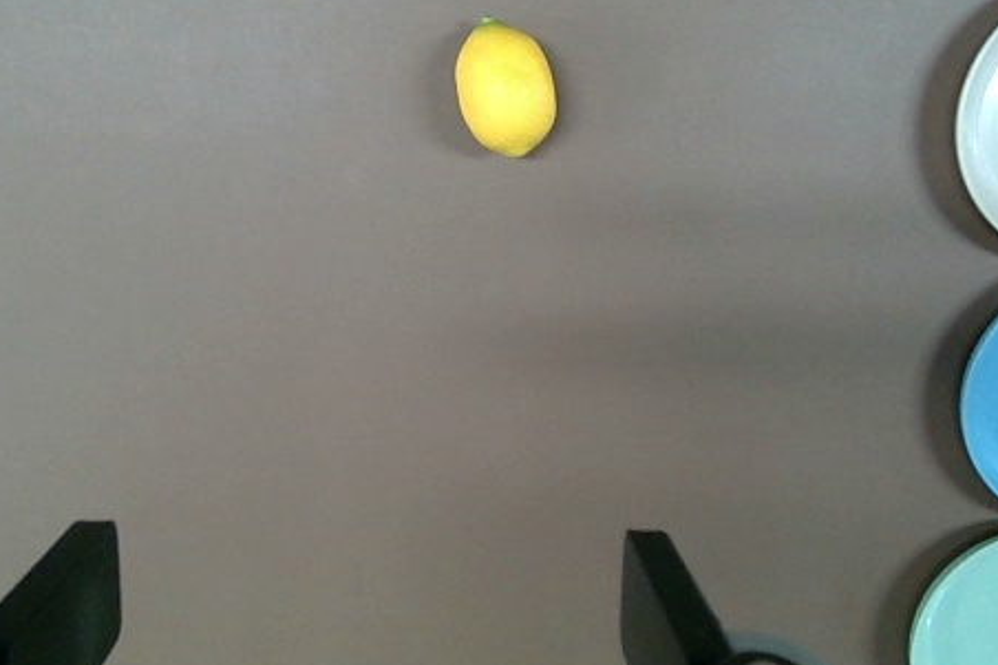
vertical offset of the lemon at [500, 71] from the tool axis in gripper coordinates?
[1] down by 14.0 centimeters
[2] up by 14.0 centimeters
2
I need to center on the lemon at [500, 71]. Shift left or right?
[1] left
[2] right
2
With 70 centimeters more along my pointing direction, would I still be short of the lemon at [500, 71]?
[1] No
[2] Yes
1
